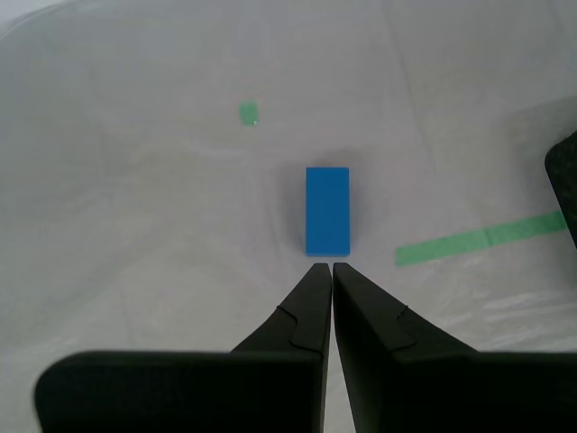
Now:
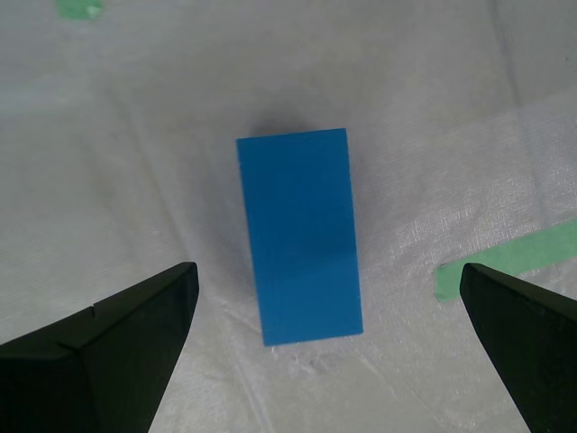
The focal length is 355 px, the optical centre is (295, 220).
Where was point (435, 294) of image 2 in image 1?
[394, 261]
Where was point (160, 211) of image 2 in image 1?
[266, 204]
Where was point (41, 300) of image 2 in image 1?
[202, 239]
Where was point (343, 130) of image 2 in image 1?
[347, 168]
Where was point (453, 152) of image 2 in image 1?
[404, 191]
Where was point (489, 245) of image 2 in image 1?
[424, 239]
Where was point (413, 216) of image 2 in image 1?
[384, 219]
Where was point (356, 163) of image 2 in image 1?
[358, 192]
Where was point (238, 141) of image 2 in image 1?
[307, 169]
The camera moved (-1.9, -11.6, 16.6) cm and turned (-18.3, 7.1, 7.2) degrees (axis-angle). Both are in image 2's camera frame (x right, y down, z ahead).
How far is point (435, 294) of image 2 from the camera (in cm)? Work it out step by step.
Same point in image 1: (394, 261)
Lens distortion: small
Without the rotation = (394, 261) rotated by (18.3, -7.1, -7.2) degrees = (346, 137)
Disparity in y = 137 - 294 = -157 px
Pixels from centre = 137 - 220 = -83 px
Depth = (focal length * move down - pixels from centre * move ahead) / disparity = (355 * (-11.6) - (-83) * 16.6) / (-157) = (-4118 - (-1377.8)) / (-157) = -2740.2 / (-157) = 17.5 cm
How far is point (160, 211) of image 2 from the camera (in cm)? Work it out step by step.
Same point in image 1: (266, 204)
Lens distortion: small
Without the rotation = (266, 204) rotated by (18.3, -7.1, -7.2) degrees = (208, 90)
Disparity in y = 90 - 211 = -121 px
Pixels from centre = 90 - 220 = -130 px
Depth = (focal length * move down - pixels from centre * move ahead) / disparity = (355 * (-11.6) - (-130) * 16.6) / (-121) = (-4118 - (-2158)) / (-121) = -1960 / (-121) = 16.2 cm
